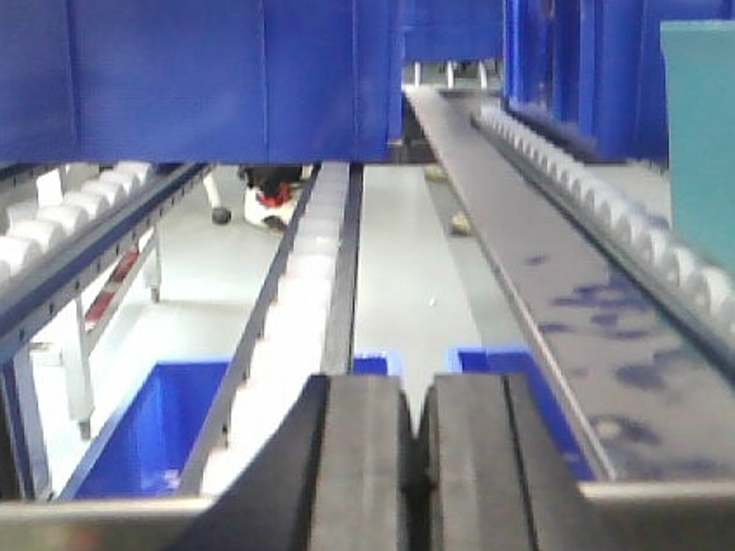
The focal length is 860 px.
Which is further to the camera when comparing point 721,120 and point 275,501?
point 721,120

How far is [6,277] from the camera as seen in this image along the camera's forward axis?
446 millimetres

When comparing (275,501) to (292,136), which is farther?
(292,136)

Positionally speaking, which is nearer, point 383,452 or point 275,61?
point 383,452

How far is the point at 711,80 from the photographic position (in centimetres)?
37.9

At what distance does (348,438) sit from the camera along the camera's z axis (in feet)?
0.327

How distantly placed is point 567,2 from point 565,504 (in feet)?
2.266

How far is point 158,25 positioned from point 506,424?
56.2 centimetres

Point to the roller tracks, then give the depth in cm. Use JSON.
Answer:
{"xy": [291, 310], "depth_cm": 38.4}

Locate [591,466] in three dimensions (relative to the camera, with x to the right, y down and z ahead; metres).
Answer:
(0.060, 0.051, 0.235)

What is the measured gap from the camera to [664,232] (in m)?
0.415

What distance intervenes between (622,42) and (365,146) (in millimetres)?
202

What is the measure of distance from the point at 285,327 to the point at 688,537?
21.2 cm

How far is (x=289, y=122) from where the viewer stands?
2.063 feet

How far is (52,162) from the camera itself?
662mm

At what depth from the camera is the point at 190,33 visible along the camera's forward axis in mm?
603

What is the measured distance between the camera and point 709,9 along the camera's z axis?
23.15 inches

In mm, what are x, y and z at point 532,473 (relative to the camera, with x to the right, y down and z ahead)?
(17, 21, 92)
